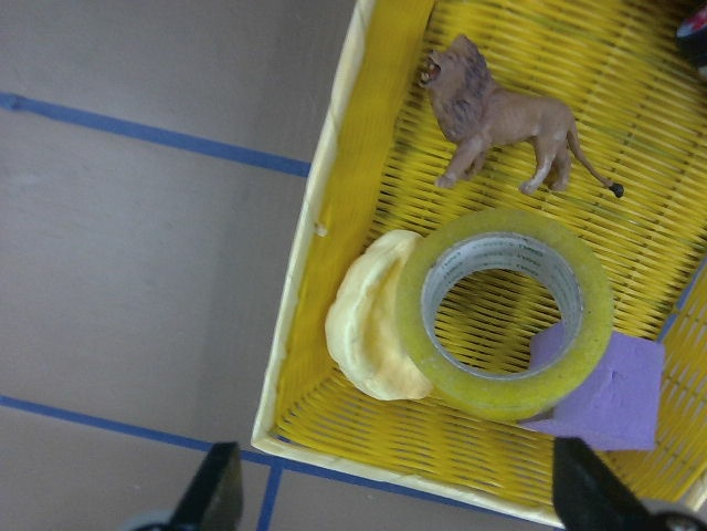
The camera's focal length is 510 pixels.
Operator: The surface at (550, 512) and the surface at (299, 501): distance? In cm, please.
Robot: 20.2 centimeters
Operator: please estimate depth for the surface at (299, 501)
In cm, please.
Robot: 42.2 centimeters
Operator: Quick one: how much further out is the surface at (151, 156) than the surface at (378, 65)? In cm, please.
Robot: 7.2 centimeters
Operator: What depth would a depth sensor at the camera report for the surface at (274, 92)? In cm, please.
Robot: 31.2 centimeters
Operator: Could you estimate how far the surface at (611, 79) is from the camera? In cm, please.
Robot: 29.5 centimeters
